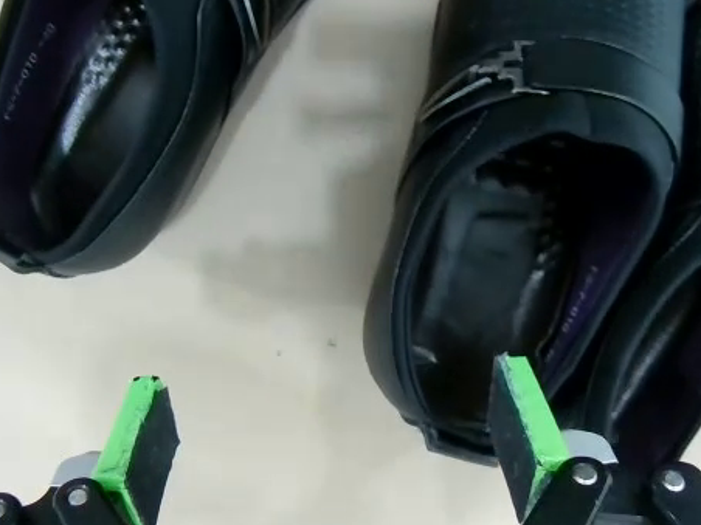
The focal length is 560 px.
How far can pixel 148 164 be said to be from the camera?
0.532 feet

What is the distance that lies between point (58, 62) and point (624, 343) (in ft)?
0.73

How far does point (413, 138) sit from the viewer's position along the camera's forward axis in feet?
0.62

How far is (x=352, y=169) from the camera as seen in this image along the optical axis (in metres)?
0.24

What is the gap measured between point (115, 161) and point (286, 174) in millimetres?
73

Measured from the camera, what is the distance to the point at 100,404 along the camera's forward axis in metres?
0.27

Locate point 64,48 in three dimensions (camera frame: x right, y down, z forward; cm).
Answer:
(-10.7, -8.1, 18.2)

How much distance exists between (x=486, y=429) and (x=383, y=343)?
0.141 feet

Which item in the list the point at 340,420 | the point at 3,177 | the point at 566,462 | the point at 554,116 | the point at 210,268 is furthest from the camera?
the point at 340,420

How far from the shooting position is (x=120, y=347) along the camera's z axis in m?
0.26

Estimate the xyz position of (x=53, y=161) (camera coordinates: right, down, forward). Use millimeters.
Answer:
(-117, -40, 198)

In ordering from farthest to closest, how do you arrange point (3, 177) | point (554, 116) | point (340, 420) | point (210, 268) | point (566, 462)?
point (340, 420) > point (210, 268) > point (3, 177) > point (554, 116) > point (566, 462)

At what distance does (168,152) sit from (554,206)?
0.14 metres

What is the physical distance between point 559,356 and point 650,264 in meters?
0.04

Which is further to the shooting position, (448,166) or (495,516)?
(495,516)

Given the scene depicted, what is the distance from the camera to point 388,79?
22.9 cm

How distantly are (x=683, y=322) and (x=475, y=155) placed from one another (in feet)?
0.42

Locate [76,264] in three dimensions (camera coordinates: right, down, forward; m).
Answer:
(-0.089, 0.001, 0.168)

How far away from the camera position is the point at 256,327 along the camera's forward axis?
0.26 m

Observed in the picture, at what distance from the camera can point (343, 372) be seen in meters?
0.27

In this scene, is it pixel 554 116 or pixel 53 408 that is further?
pixel 53 408

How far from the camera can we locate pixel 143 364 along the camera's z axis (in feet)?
0.87

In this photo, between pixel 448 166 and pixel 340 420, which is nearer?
pixel 448 166
